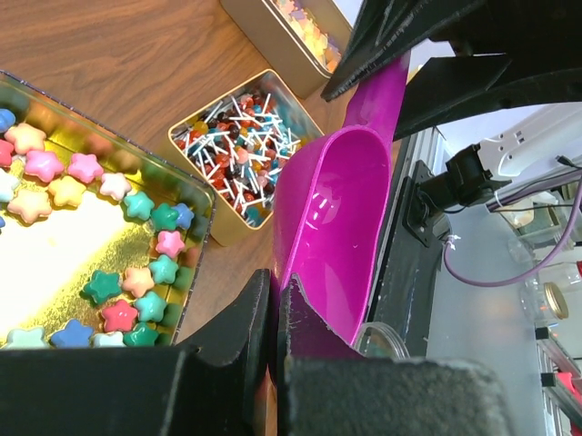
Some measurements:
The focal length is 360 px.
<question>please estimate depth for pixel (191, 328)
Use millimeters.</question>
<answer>It's roughly 297 millimeters from the lens.</answer>
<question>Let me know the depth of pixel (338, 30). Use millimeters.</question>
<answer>612 millimeters.</answer>
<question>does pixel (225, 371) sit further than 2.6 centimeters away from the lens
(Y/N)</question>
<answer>Y</answer>
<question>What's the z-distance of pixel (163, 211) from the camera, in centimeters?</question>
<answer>The camera is 29 centimeters from pixel (163, 211).</answer>
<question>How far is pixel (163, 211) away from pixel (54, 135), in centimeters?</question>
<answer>approx 10 centimeters</answer>
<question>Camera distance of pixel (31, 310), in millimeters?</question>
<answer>About 227 millimeters.</answer>
